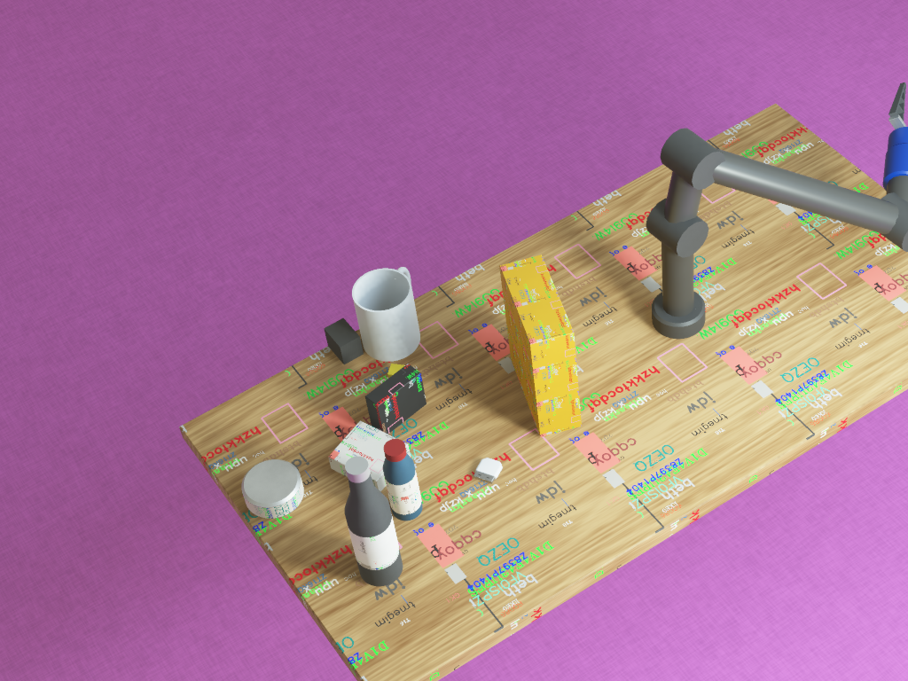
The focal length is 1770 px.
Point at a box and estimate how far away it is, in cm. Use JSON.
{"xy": [395, 399], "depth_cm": 254.5}
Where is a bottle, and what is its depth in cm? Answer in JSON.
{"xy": [401, 481], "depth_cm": 240.3}
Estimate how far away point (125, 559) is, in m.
3.486
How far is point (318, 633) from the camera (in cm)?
332.5
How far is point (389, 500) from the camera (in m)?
2.460
